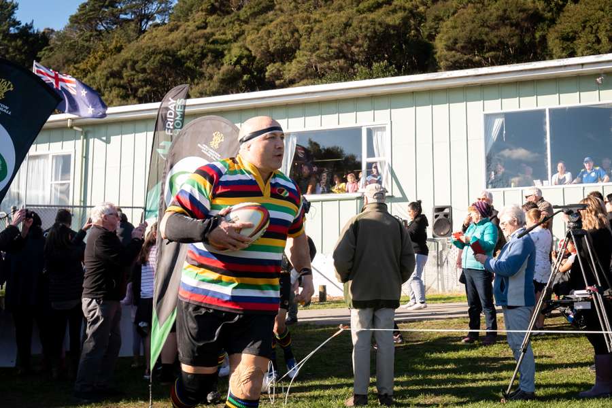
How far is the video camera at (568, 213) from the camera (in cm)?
555.1
